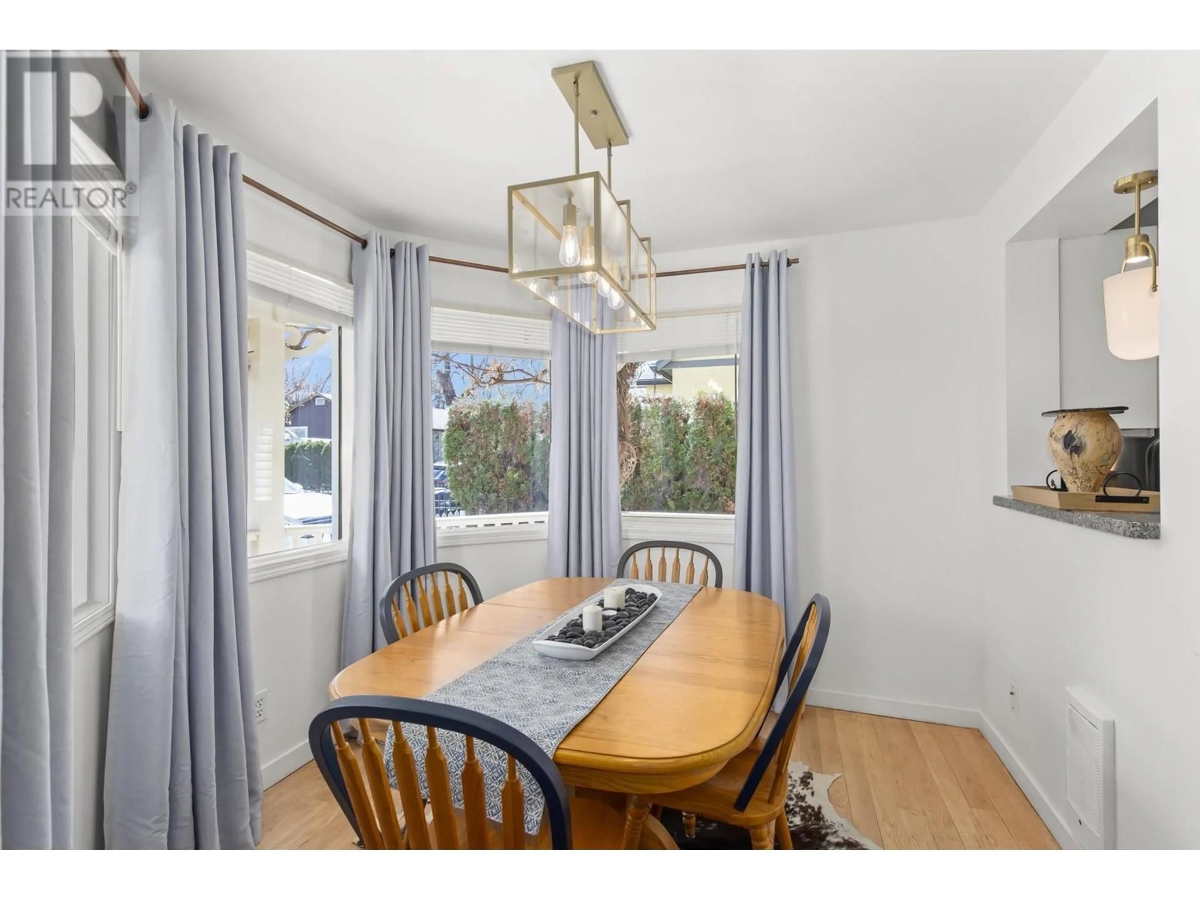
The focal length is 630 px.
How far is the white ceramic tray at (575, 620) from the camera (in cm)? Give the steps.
Edge pixels: (549, 656), (652, 586)
True size: about 35.0 cm
Size in pixels = sqrt((652 - 549)^2 + (656 - 586)^2) = 125 px
Depth = focal length * true size / size in pixels = 630 * 35.0 / 125 = 176.4 cm
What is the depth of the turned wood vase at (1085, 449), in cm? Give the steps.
Edge pixels: (1085, 408), (1085, 493)
True size: about 26.2 cm
Size in pixels = 493 - 408 = 85 px
Depth = focal length * true size / size in pixels = 630 * 26.2 / 85 = 194.2 cm
